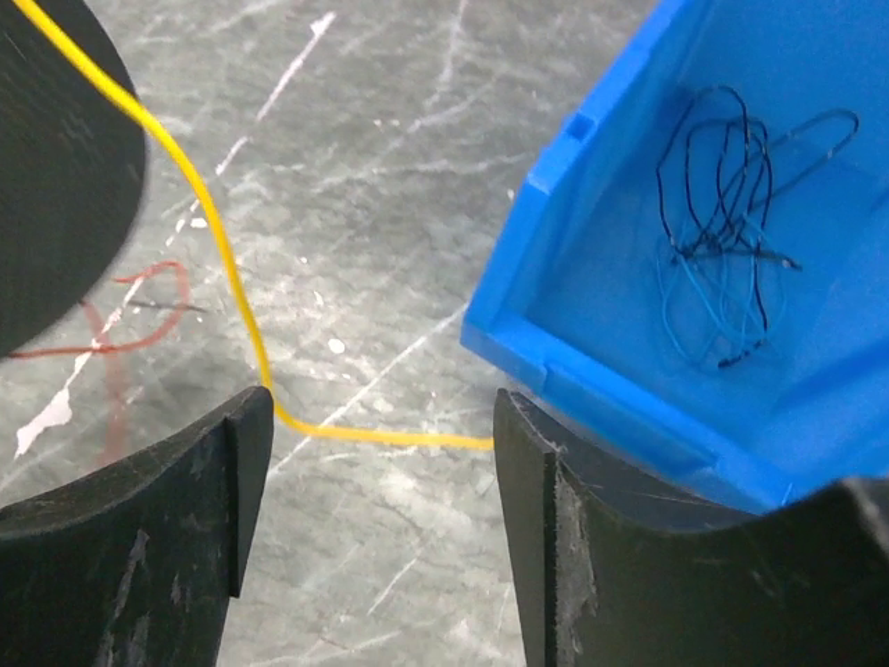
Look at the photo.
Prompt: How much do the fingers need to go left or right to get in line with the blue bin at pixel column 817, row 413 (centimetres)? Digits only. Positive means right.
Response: 17.1

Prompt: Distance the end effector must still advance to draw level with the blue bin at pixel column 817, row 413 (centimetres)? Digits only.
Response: 4.8

